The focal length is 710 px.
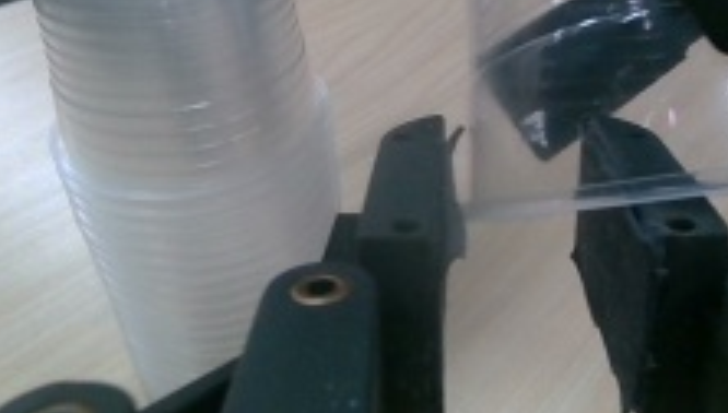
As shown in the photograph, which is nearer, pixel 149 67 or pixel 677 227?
pixel 677 227

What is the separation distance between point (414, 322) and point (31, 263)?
25.3cm

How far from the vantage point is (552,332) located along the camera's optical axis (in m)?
0.245

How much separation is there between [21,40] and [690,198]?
464mm

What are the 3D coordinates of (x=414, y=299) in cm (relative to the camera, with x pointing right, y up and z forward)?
(0.6, -1.0, 8.0)

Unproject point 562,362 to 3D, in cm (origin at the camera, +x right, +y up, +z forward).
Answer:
(6.6, -5.1, 23.6)

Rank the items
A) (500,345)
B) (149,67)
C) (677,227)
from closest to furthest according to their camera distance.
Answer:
(677,227)
(149,67)
(500,345)

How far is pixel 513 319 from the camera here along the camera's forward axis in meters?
0.251

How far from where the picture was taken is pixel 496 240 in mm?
284

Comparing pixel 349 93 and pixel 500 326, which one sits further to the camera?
pixel 349 93

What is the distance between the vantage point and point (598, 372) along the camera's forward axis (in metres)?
0.231

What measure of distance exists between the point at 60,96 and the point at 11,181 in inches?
7.62

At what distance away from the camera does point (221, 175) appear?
0.563 ft

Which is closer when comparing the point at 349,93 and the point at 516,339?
the point at 516,339

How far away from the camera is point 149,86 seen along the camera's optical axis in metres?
0.158

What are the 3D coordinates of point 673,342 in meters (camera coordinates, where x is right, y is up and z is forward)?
(0.035, -0.015, 0.078)

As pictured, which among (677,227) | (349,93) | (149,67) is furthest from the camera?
(349,93)

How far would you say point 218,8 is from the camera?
155mm

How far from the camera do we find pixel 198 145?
0.546ft

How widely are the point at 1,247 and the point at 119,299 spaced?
5.00 inches

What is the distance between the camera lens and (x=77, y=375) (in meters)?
0.251

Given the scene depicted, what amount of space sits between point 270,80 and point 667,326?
0.116 meters
